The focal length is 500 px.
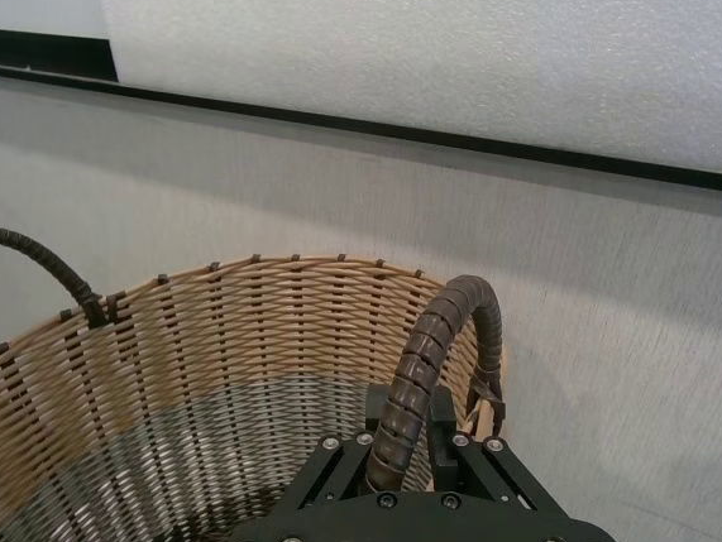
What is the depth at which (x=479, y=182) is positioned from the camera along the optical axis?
444mm

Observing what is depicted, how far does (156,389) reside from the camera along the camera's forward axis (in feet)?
1.36

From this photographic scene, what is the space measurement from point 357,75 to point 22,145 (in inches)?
26.32

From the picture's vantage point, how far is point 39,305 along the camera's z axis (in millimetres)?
1126

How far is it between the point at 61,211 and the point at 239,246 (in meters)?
0.40

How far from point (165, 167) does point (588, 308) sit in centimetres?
53.4

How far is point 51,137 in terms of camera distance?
763mm

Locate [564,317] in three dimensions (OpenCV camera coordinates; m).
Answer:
(0.190, 0.044, 0.460)

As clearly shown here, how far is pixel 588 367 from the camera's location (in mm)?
470

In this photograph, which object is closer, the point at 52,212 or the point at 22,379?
the point at 22,379

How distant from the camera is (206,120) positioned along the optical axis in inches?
22.81

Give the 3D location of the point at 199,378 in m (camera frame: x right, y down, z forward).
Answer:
(-0.140, 0.093, 0.437)

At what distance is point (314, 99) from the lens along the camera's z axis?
1.528ft

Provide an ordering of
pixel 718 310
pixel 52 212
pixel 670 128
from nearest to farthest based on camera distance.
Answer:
1. pixel 670 128
2. pixel 718 310
3. pixel 52 212

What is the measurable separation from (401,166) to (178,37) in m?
0.27

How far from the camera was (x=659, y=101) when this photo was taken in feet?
1.07

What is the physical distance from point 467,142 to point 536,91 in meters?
0.07

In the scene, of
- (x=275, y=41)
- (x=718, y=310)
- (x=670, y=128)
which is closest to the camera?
(x=670, y=128)

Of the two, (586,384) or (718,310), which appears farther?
(586,384)

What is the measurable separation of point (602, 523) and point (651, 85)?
0.47m

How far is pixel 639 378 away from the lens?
44.9cm

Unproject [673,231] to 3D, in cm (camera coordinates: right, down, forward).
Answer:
(24.4, -3.1, 38.0)

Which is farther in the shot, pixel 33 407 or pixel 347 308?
pixel 347 308
